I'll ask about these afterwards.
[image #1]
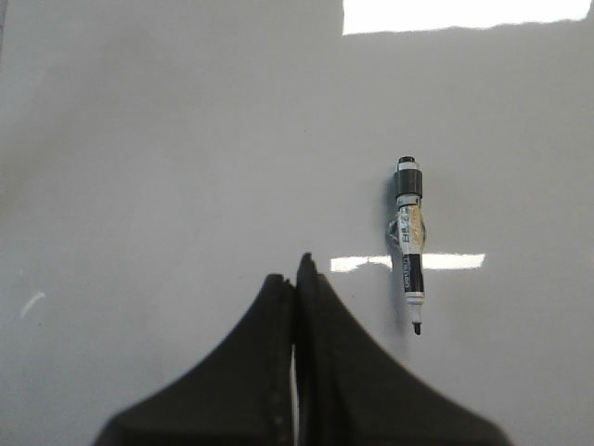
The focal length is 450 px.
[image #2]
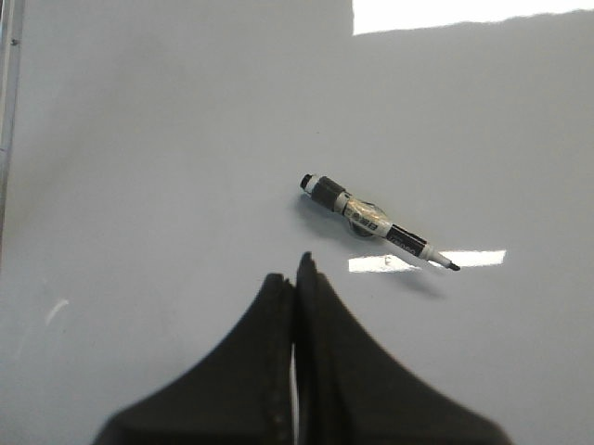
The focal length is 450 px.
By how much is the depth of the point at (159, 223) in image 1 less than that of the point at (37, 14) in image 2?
6cm
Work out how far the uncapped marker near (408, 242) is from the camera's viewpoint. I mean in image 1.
35cm
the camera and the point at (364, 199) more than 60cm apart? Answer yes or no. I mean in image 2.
no
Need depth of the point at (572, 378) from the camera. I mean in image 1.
35cm
